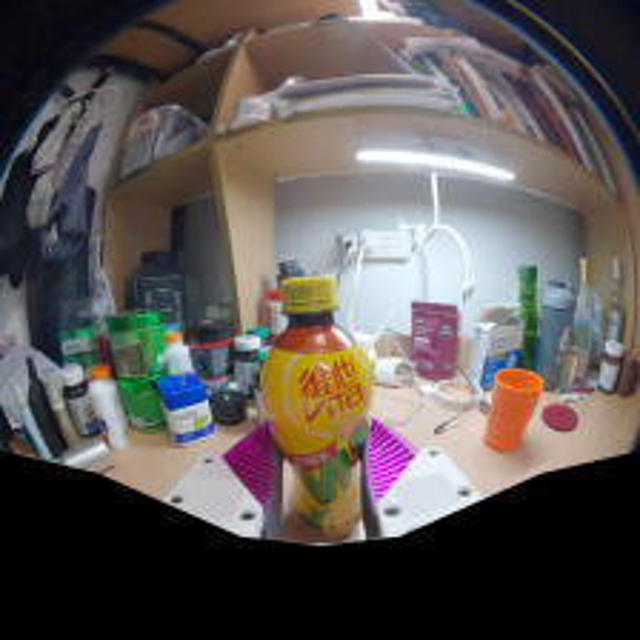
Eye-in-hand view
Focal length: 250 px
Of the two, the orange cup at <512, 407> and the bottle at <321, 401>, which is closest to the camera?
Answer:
The bottle.
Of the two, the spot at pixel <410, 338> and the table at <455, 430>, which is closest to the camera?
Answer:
The table at <455, 430>.
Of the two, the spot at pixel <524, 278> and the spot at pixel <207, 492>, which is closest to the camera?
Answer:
The spot at pixel <207, 492>.
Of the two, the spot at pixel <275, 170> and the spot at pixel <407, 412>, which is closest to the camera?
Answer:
The spot at pixel <407, 412>.
